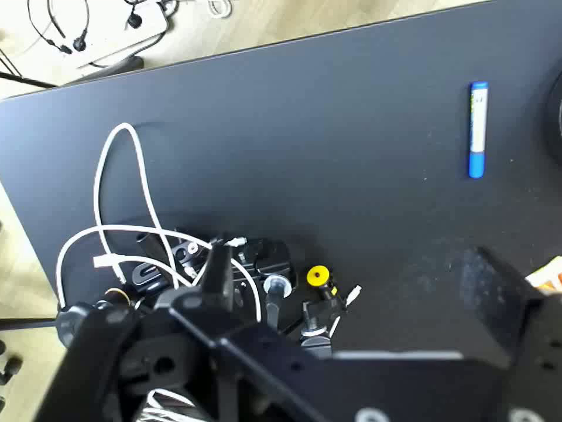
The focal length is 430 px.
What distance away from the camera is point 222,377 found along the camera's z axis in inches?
3.82

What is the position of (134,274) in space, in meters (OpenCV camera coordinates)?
(-0.226, 0.098, 0.656)

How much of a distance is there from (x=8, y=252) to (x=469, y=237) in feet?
5.65

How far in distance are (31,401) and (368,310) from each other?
2050 millimetres

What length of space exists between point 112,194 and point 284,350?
58.6 centimetres

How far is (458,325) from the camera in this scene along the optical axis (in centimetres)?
73.4

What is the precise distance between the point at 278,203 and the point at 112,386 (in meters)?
0.54

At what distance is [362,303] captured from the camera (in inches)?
27.82

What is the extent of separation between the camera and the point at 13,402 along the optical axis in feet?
6.71

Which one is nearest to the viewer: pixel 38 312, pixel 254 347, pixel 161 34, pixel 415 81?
pixel 254 347

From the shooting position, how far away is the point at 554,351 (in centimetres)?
9.1

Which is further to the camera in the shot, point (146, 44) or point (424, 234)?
point (146, 44)

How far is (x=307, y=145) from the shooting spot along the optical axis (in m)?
0.59

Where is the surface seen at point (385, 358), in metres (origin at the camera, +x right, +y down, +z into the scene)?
(0.024, 0.034, 0.098)

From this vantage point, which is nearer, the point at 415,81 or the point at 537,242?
the point at 415,81

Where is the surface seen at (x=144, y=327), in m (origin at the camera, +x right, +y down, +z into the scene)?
(-0.035, 0.030, 0.110)

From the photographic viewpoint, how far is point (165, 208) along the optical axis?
0.62 m

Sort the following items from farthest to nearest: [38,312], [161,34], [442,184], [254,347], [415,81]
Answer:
1. [38,312]
2. [161,34]
3. [442,184]
4. [415,81]
5. [254,347]

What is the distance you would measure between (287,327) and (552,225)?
0.43 m

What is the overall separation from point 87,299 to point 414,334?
0.55 meters

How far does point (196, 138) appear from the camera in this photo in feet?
1.91

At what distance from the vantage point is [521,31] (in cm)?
54.5

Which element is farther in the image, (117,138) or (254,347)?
(117,138)
